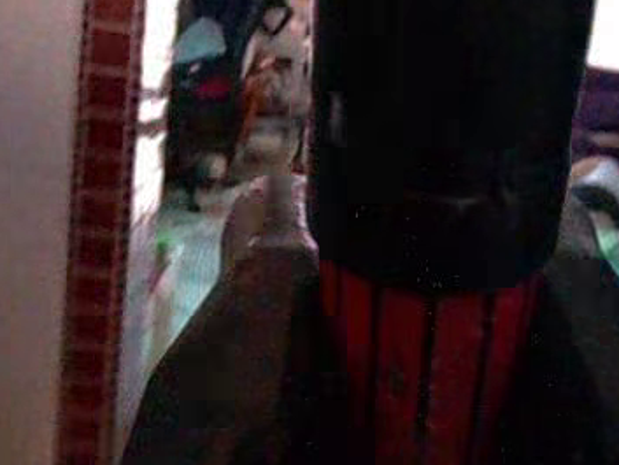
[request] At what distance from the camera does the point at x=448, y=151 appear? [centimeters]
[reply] Roughly 5.6 cm
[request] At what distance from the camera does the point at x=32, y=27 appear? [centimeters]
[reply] Roughly 81.4 cm
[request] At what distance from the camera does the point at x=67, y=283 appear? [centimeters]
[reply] Roughly 92.0 cm
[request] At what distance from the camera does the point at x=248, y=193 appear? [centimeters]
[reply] Roughly 9.9 cm
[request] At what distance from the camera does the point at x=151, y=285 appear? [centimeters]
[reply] Roughly 104.3 cm
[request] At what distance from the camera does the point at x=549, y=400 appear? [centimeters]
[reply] Roughly 6.2 cm
